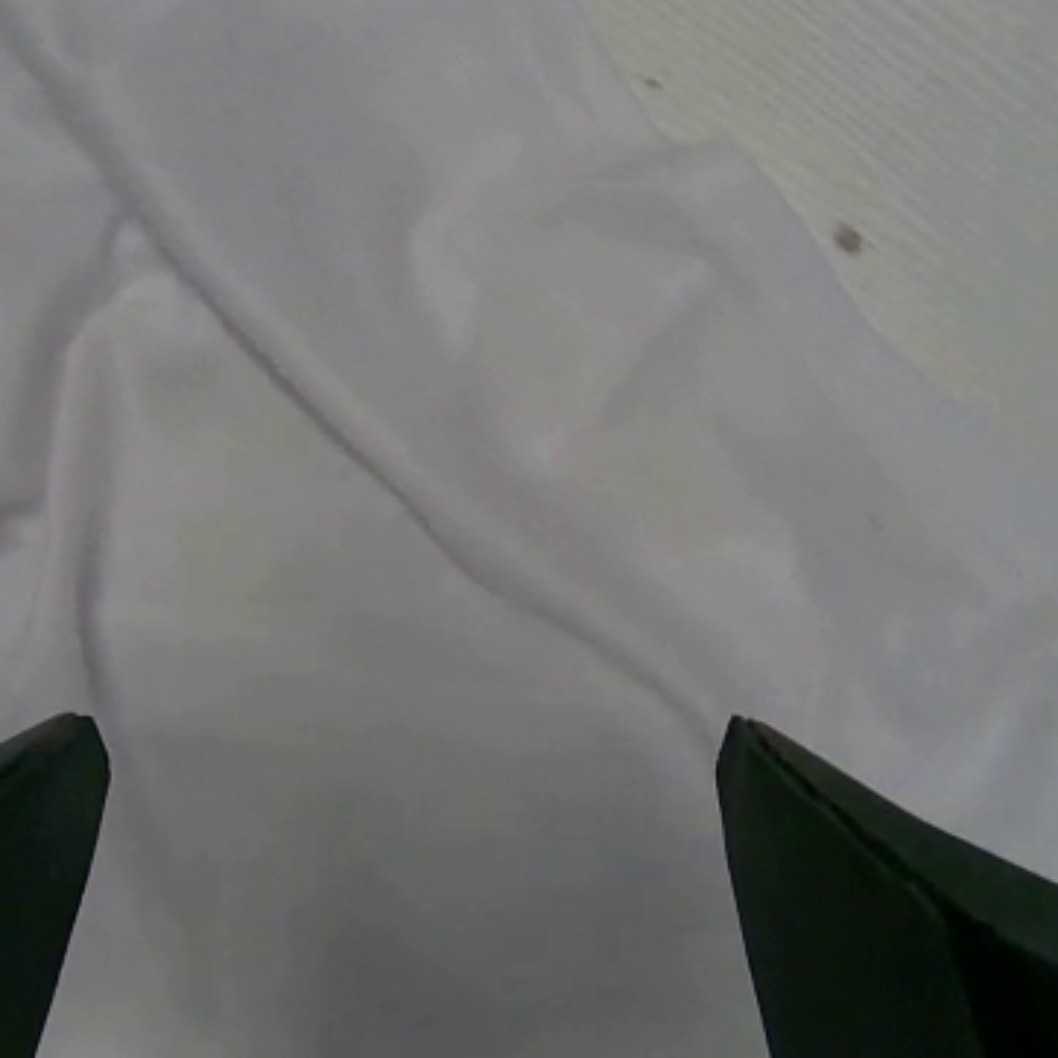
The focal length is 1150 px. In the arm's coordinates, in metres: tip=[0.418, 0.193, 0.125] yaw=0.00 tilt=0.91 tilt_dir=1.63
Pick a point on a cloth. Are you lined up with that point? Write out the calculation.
Cloth: pixel (252, 366)
Spot straight below the gripper: (469, 704)
Error right in the picture: about -0.050 m
Error up in the picture: about 0.076 m
Picture right, in the arm's axes = (cos(yaw), sin(yaw)) = (cos(0.00), sin(0.00)) = (1.000, 0.000)
Picture up, in the arm's axes = (-sin(yaw), cos(yaw)) = (0.000, 1.000)
Move = error right * picture right + error up * picture up = -0.050 * (1.000, 0.000) + 0.076 * (0.000, 1.000) = (-0.050, 0.076) m
New position = tip + move = (0.418, 0.193) + (-0.050, 0.076) = (0.368, 0.269) m
Distance to move = sqrt((-0.050)^2 + 0.076^2) = 0.091 m
Lined up (within 0.02 m)? 0.091 >= 0.02, so no
